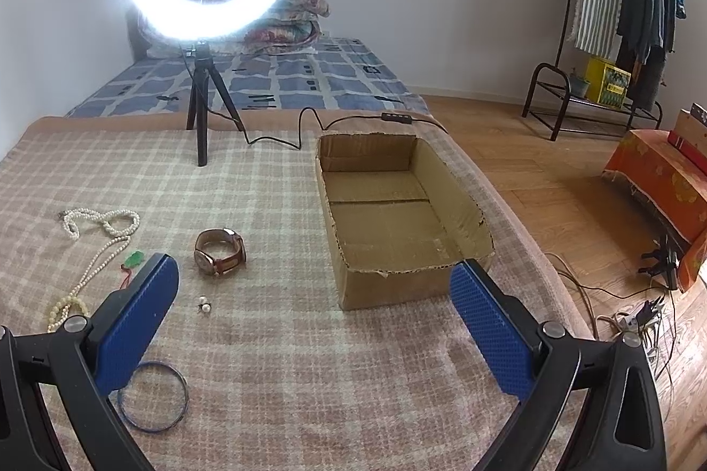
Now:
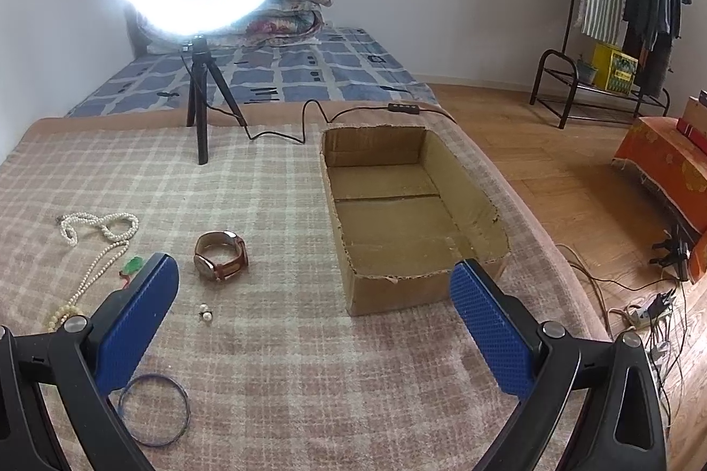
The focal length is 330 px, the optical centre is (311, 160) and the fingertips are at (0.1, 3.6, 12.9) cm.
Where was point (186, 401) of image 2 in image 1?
[185, 388]
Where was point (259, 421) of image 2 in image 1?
[255, 407]
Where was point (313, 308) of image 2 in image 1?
[307, 302]
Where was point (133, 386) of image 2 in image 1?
[133, 375]
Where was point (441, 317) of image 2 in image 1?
[429, 313]
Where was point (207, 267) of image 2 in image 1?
[207, 262]
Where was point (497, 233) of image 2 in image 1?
[483, 235]
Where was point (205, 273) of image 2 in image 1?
[205, 267]
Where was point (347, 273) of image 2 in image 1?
[340, 270]
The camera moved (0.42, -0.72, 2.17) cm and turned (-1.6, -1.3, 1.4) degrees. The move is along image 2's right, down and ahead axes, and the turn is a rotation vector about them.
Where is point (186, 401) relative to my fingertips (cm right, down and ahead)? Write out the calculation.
In image 1: (185, 388)
Lens distortion: too large to triangulate
Depth ≈ 20.3 cm
Right of the camera ≈ -10.2 cm
Down from the camera ≈ 19.9 cm
From the fingertips = (right, down, depth) − fingertips = (-10.2, 19.9, 20.3) − (0.1, 3.6, 12.9) = (-10.3, 16.3, 7.4) cm
Would closing now pinch that exact spot? no
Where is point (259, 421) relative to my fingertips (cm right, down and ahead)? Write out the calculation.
In image 1: (255, 407)
Lens distortion: too large to triangulate
Depth ≈ 19.8 cm
Right of the camera ≈ -4.1 cm
Down from the camera ≈ 20.6 cm
From the fingertips = (right, down, depth) − fingertips = (-4.1, 20.6, 19.8) − (0.1, 3.6, 12.9) = (-4.2, 17.0, 6.9) cm
Would closing now pinch that exact spot? no
